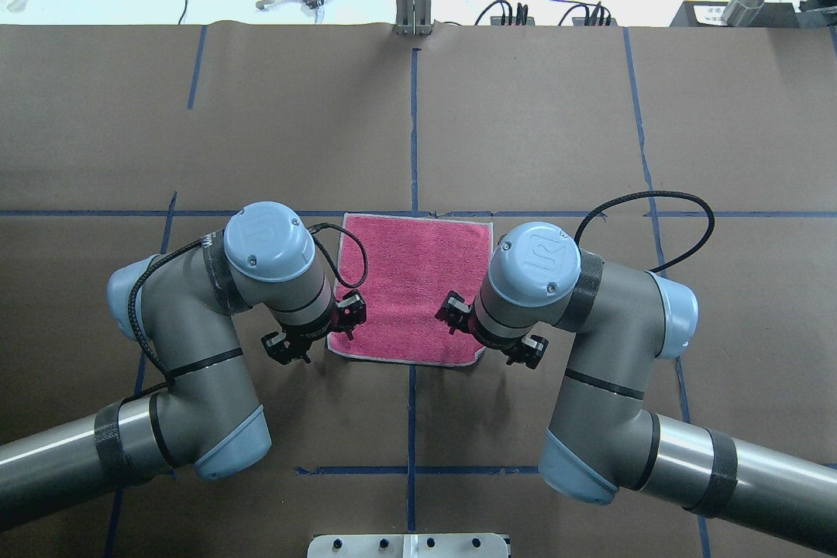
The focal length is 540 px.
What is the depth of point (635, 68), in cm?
100.5
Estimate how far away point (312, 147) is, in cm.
94.1
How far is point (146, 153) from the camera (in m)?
0.934
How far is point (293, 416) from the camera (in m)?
0.784
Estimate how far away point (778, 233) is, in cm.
89.2
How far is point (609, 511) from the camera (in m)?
0.738
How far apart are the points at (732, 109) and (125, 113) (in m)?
1.092
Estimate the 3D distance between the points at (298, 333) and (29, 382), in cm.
45.8
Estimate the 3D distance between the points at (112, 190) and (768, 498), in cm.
98.6
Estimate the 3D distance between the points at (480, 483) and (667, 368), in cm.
33.0
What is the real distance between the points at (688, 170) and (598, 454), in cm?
63.6
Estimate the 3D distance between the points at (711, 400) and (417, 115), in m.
0.664
